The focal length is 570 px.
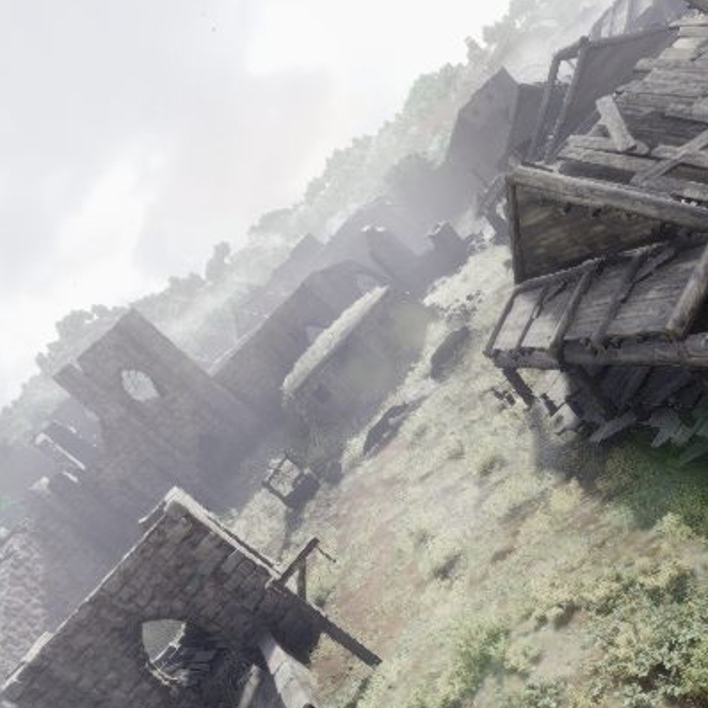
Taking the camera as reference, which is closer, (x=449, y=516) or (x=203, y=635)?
(x=449, y=516)

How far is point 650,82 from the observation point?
1351 centimetres

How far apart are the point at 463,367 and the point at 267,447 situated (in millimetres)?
14640

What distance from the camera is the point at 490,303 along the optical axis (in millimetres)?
28374

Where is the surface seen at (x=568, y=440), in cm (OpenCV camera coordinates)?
(625, 252, 1564)

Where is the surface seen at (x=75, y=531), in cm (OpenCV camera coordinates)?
(-1533, 1012, 3392)

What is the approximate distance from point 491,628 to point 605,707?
3.36m

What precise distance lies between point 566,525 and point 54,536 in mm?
29714

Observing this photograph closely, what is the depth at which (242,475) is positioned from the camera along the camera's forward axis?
116 feet

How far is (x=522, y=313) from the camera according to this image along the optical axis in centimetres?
1711

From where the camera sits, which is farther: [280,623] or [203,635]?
[203,635]

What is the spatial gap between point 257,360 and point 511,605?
2906 centimetres

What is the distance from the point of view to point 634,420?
13.1m

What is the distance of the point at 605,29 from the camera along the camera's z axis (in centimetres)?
4298

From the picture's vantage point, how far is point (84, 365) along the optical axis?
118ft

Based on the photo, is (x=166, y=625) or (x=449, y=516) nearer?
(x=449, y=516)

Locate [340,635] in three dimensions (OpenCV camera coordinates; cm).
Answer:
(-27, 669, 1311)

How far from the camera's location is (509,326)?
58.0ft

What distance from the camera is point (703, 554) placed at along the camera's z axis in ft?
28.6

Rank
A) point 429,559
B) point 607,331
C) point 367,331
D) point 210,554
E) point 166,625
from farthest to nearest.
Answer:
point 367,331 > point 166,625 > point 210,554 > point 429,559 > point 607,331

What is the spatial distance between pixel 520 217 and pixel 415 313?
57.2 feet

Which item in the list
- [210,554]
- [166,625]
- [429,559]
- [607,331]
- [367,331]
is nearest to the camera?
[607,331]

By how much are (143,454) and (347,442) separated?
15370mm
